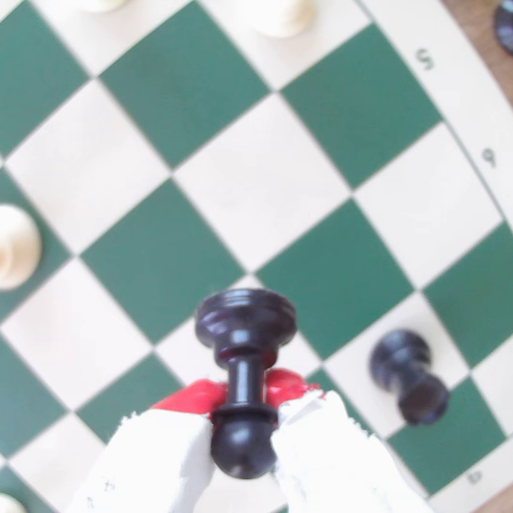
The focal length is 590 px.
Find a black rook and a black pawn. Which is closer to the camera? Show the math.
Black rook: at (409, 377), depth ≈ 15.2 cm
Black pawn: at (243, 345), depth ≈ 10.2 cm
Compare the depths: 10.2 < 15.2
Answer: black pawn
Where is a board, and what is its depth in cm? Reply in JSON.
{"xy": [174, 89], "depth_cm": 16.1}
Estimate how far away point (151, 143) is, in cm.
16.5
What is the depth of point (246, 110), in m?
0.16
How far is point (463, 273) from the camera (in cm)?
17.0
